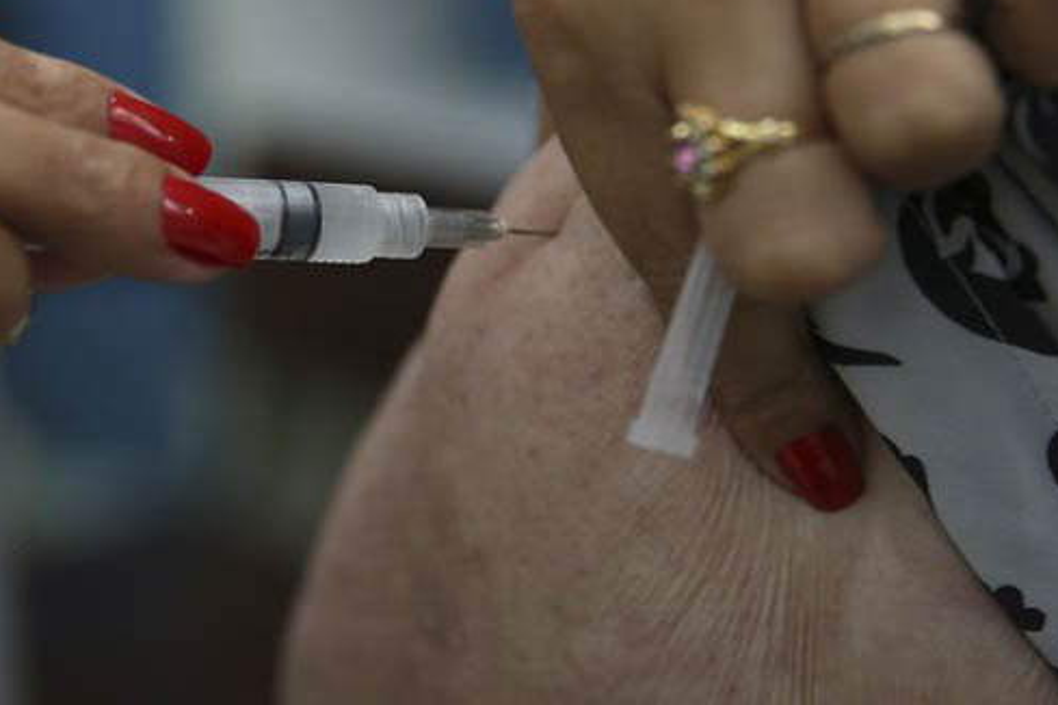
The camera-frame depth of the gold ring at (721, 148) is 0.274 m.
